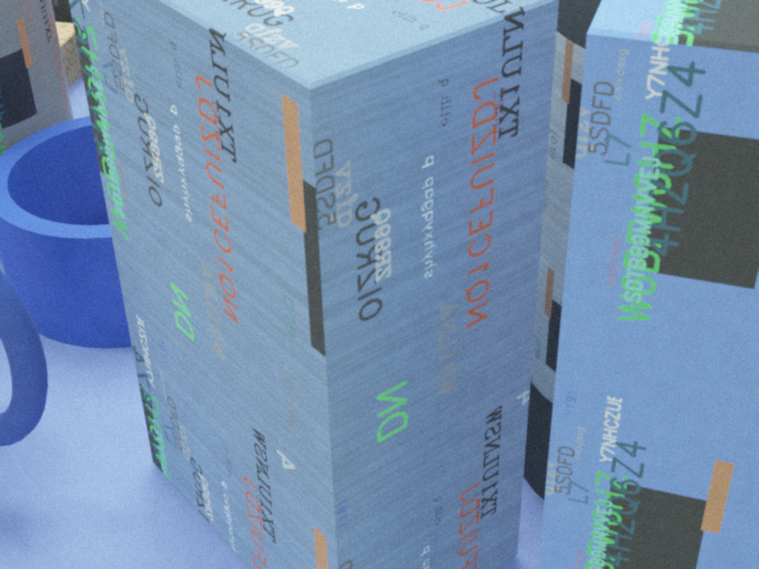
- Guess how far pixel x=651, y=227 is from the lens. Give it in inches. Number only.
= 8.1
- How distant is pixel x=651, y=227 from pixel x=231, y=486, in inches? Number only.
= 6.5
- Report the depth value at pixel x=659, y=535. Give it in inches. Number only.
= 9.7
- Depth to pixel x=370, y=478, please. Give it in inches. Number only.
= 11.0
- what is distance of pixel x=64, y=304 to the camera
Give it in inches. Number only.
= 16.5
- how far away is pixel x=562, y=21 from the camera in this shot
Give it in inches. Number only.
= 11.0
- Judging by depth only, is pixel x=231, y=486 nearer to the viewer than pixel x=393, y=165? True or false?
= false
- Estimate the true distance between pixel x=64, y=304 and pixel x=370, y=478. Give it in inches. Number only.
= 7.1
